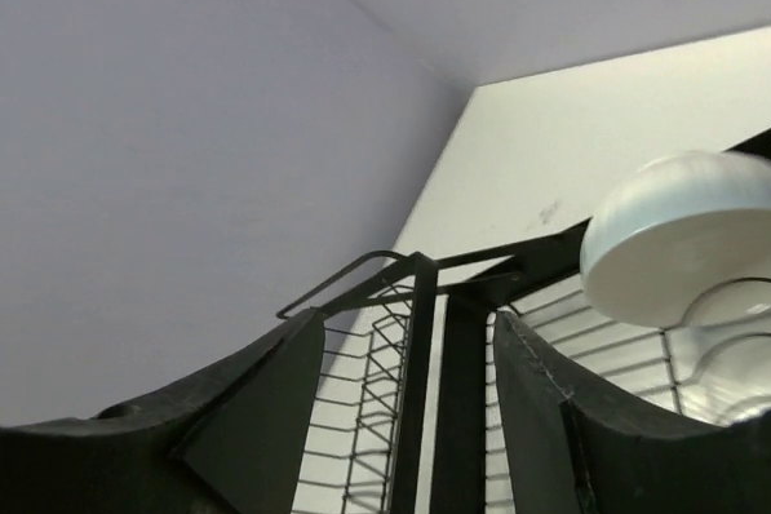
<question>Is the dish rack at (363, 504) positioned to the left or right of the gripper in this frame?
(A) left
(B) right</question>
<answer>(A) left</answer>
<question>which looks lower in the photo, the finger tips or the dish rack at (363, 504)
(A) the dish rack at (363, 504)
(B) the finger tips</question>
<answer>(A) the dish rack at (363, 504)</answer>
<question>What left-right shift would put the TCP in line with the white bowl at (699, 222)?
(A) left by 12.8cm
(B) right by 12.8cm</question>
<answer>(B) right by 12.8cm</answer>
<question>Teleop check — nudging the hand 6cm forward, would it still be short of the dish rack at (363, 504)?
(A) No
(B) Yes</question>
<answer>(A) No</answer>
